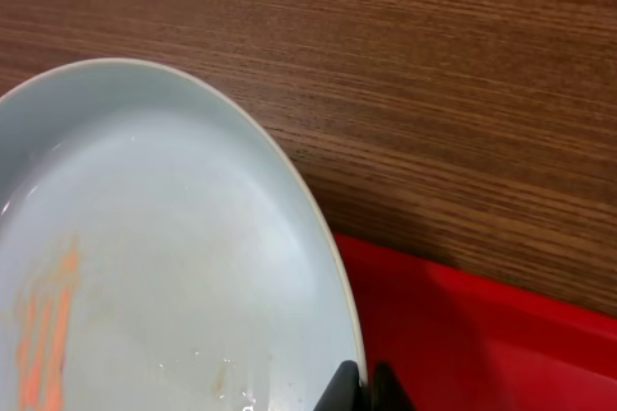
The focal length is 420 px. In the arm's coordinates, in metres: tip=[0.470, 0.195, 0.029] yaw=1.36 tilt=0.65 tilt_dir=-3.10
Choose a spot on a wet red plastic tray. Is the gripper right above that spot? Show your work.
Wet red plastic tray: at (538, 381)
Where the gripper would land: (386, 362)
Offset right in the picture ≈ 0.044 m
Offset up in the picture ≈ -0.004 m
Picture right, in the arm's axes = (cos(yaw), sin(yaw)) = (cos(1.36), sin(1.36)) = (0.209, 0.978)
Picture up, in the arm's axes = (-sin(yaw), cos(yaw)) = (-0.978, 0.209)
Move = offset right * picture right + offset up * picture up = 0.044 * (0.209, 0.978) + (-0.004) * (-0.978, 0.209) = (0.013, 0.042) m
New position = tip + move = (0.470, 0.195) + (0.013, 0.042) = (0.483, 0.237) m
Distance to move = sqrt(0.013^2 + 0.042^2) = 0.044 m
Lined up (within 0.02 m)? 0.044 >= 0.02, so no
